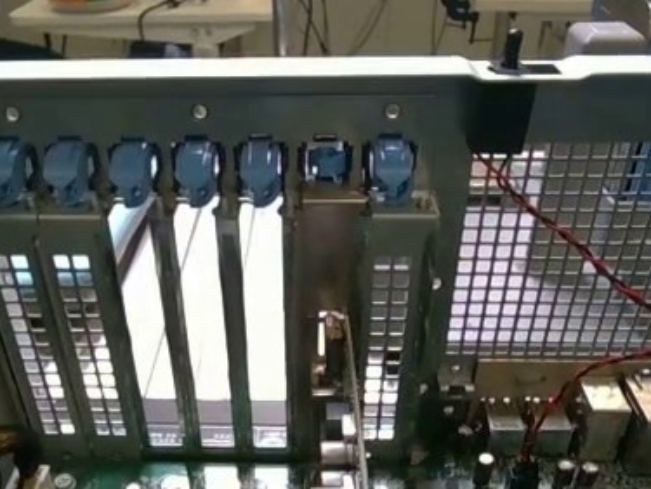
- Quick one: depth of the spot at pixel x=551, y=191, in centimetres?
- 22.3 cm.
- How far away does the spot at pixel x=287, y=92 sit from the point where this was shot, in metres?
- 0.200 m.
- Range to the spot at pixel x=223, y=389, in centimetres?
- 30.4 cm.
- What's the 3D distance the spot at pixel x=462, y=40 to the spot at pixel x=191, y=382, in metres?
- 2.581 m.
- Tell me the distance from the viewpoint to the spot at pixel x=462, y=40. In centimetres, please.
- 263.1 cm.
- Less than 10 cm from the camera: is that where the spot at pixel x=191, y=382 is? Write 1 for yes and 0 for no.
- 0
